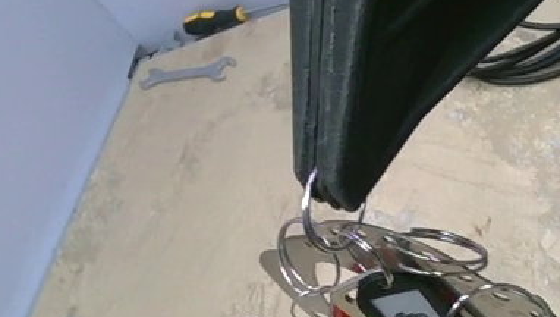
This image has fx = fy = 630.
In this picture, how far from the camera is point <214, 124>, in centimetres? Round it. About 75 cm from the camera.
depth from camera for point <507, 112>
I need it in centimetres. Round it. 51 cm or so.
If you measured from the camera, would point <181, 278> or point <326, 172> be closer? Point <326, 172> is closer.
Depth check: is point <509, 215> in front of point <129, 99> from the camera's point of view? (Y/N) Y
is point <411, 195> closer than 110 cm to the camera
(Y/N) Y
